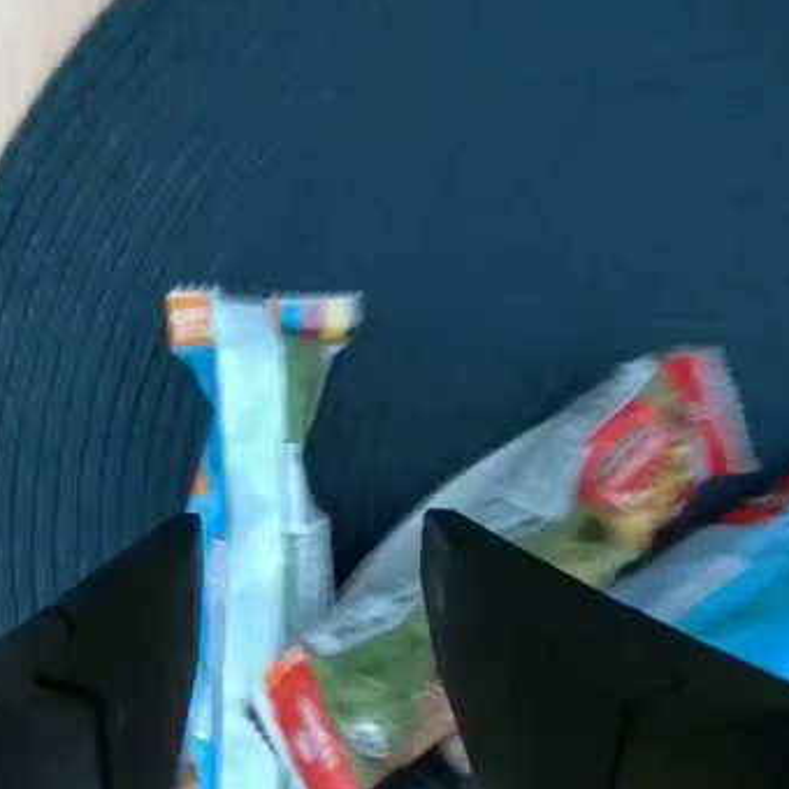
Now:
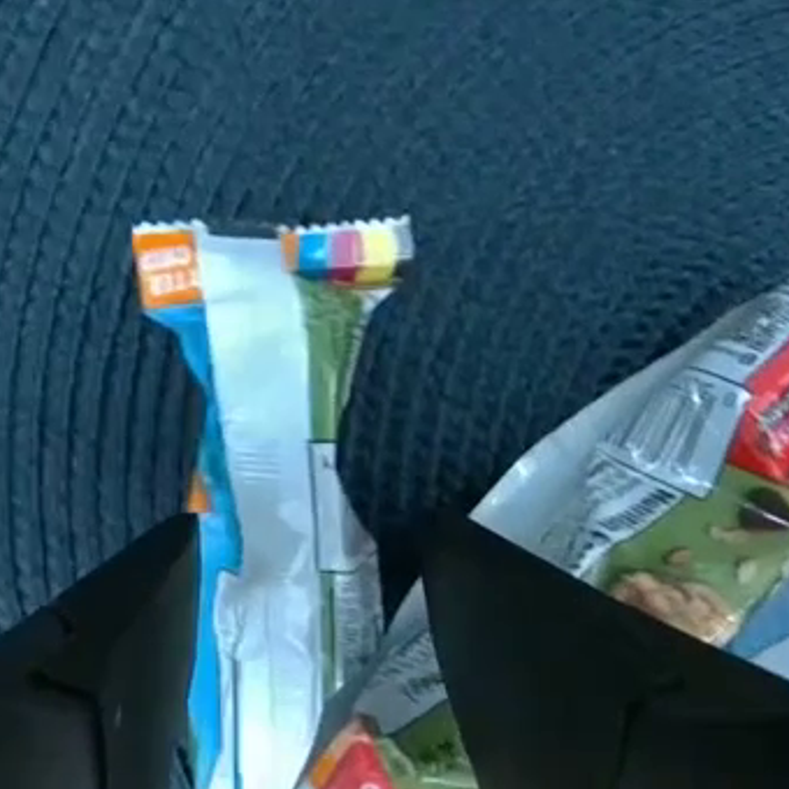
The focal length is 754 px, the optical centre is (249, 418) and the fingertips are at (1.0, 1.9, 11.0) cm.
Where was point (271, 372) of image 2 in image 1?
[259, 395]
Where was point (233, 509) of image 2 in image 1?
[225, 490]
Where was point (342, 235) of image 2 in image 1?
[311, 307]
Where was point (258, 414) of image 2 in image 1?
[247, 422]
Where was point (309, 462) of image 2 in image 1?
[282, 456]
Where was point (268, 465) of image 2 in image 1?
[252, 457]
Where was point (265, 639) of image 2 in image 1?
[240, 590]
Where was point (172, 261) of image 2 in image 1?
[193, 317]
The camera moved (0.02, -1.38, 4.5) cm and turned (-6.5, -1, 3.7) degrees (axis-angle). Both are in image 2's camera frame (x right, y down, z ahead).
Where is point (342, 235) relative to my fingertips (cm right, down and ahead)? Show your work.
Same point in image 1: (311, 307)
Lens distortion: small
Without the rotation = (311, 307) rotated by (6.5, 1, -3.7) degrees = (316, 213)
Disparity in x = 316 − 342 = -26 px
Pixels from centre = 316 − 249 = 67 px
Depth = (focal length × move right − pixels from centre × move ahead) ÷ disparity = (754 × 0.02 − 67 × 4.5) ÷ (-26) = (15.08 − 301.5) ÷ (-26) = -286.42 ÷ (-26) = 11.0 cm
Right of the camera = (x − centre x) × depth ÷ focal length = (342 − 249) × 11.0 ÷ 754 = 1.4 cm
Down from the camera = (y − centre y) × depth ÷ focal length = (235 − 418) × 11.0 ÷ 754 = -2.7 cm
From the fingertips = (right, down, depth) − fingertips = (1.4, -2.7, 11.0) − (1.0, 1.9, 11.0) = (0.4, -4.6, 0.0) cm
Would closing now pinch that exact spot? no
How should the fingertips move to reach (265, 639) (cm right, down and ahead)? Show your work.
Same point in image 1: (240, 590)
Lens distortion: small
Without the rotation = (240, 590) rotated by (6.5, 1, -3.7) degrees = (261, 502)
Disparity in y = 502 − 639 = -137 px
Pixels from centre = 502 − 418 = 84 px
Depth = (focal length × move down − pixels from centre × move ahead) ÷ disparity = (754 × (-1.38) − 84 × 4.5) ÷ (-137) = (-1040.52 − 378) ÷ (-137) = -1418.52 ÷ (-137) = 10.4 cm
Right of the camera = (x − centre x) × depth ÷ focal length = (265 − 249) × 10.4 ÷ 754 = 0.2 cm
Down from the camera = (y − centre y) × depth ÷ focal length = (639 − 418) × 10.4 ÷ 754 = 3.0 cm
From the fingertips = (right, down, depth) − fingertips = (0.2, 3.0, 10.4) − (1.0, 1.9, 11.0) = (-0.8, 1.1, -0.6) cm
Would closing now pinch that exact spot? yes
